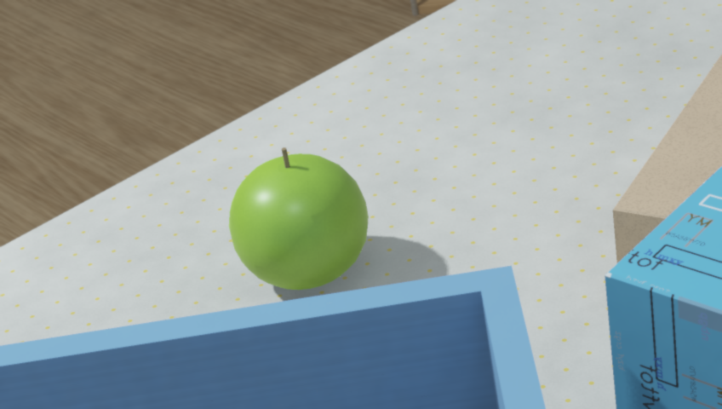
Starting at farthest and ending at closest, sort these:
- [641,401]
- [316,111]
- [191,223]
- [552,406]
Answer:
1. [316,111]
2. [191,223]
3. [552,406]
4. [641,401]

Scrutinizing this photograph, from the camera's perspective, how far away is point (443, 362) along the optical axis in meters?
0.496

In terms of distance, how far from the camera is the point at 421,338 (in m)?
0.491

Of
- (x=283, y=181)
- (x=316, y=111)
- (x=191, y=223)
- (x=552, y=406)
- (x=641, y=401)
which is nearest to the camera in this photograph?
(x=641, y=401)

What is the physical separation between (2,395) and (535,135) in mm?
451

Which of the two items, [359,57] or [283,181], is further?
[359,57]

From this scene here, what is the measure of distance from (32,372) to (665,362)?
18.9 centimetres

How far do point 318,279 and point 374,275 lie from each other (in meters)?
0.036

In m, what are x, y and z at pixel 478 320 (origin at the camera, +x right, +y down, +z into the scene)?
(0.035, 0.035, 0.488)

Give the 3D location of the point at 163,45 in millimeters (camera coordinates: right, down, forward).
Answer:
(-301, -243, 2481)

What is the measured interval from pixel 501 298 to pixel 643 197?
0.245 meters

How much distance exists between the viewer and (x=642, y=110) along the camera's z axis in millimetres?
890

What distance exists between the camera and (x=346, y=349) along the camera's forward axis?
0.491 meters

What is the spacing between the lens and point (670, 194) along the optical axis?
70.6 centimetres

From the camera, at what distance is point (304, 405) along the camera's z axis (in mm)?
502

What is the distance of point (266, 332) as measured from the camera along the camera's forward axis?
486 mm

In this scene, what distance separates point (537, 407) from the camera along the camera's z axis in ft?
1.426

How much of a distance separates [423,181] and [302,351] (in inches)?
14.92

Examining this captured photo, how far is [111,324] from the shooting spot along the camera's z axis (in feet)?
2.610

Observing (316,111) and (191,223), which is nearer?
(191,223)

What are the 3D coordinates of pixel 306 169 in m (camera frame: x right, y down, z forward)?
(-0.026, -0.017, 0.771)

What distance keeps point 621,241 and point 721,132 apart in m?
0.077
